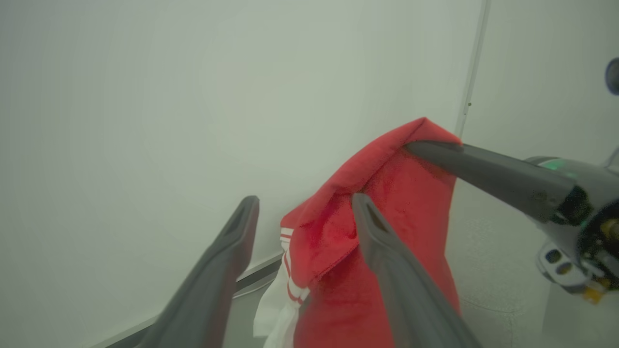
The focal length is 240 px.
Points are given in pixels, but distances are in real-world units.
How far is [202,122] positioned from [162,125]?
0.283 feet

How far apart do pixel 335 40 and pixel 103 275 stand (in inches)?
34.49

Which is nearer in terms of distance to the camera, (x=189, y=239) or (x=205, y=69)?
(x=205, y=69)

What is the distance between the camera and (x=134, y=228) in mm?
525

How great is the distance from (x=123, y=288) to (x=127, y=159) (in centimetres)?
32.1

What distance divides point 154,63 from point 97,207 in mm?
316

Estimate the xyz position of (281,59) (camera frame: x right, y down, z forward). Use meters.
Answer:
(-0.082, -0.337, 0.627)

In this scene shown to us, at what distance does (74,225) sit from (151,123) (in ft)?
0.838

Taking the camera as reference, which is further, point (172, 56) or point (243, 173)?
point (243, 173)

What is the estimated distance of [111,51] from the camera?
40.2 cm

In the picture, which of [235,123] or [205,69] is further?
[235,123]

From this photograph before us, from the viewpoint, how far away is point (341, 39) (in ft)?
2.382

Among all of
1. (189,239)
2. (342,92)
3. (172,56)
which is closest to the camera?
(172,56)

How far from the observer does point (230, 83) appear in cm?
56.4

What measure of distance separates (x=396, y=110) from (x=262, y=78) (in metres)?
0.503

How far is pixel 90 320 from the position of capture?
20.32 inches

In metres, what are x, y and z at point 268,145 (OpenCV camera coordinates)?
(-0.128, -0.115, 0.696)

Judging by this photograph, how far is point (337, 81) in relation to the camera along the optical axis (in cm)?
78.1

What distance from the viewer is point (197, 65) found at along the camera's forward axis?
1.652ft

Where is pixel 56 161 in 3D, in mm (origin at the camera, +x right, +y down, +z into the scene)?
(-463, -42, 398)

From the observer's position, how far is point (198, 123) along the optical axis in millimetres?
547

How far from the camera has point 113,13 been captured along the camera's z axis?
0.385 m

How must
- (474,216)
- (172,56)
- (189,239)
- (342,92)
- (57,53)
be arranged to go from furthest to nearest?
1. (342,92)
2. (189,239)
3. (474,216)
4. (172,56)
5. (57,53)
